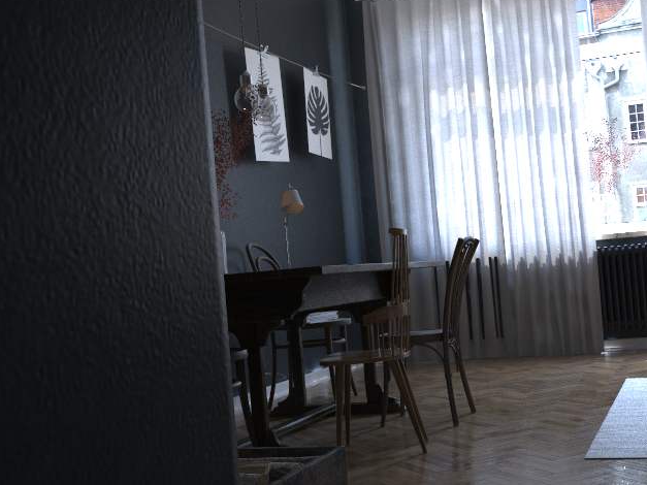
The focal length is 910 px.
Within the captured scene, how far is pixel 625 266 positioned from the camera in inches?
253

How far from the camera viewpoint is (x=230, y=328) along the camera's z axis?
344 cm

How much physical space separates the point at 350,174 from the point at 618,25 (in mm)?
2284

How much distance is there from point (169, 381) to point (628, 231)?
593cm

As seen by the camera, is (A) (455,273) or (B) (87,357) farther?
(A) (455,273)

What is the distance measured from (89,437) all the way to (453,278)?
3.07 metres

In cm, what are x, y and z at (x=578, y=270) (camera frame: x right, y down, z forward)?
(179, 20, 633)

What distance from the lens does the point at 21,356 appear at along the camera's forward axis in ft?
3.11

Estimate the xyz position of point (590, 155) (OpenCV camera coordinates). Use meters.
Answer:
(1.90, -0.62, 6.40)

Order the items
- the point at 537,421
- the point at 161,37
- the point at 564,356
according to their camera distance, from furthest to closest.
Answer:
the point at 564,356
the point at 537,421
the point at 161,37

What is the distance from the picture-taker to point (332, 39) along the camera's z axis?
274 inches

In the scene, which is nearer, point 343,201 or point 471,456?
point 471,456

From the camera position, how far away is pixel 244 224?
5.34 m

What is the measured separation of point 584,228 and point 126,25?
5.55 m

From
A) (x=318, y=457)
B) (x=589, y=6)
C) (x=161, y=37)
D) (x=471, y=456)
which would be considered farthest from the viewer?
(x=589, y=6)

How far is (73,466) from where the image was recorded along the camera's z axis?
3.29 feet

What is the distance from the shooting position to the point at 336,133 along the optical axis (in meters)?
6.86

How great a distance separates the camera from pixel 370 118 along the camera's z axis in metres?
6.96

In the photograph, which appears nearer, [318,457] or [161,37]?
[161,37]

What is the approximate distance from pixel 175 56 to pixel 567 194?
215 inches

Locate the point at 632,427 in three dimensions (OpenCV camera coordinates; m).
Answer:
(1.20, 0.72, 3.47)

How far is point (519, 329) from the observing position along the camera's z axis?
648 centimetres

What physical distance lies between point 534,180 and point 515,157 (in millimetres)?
228
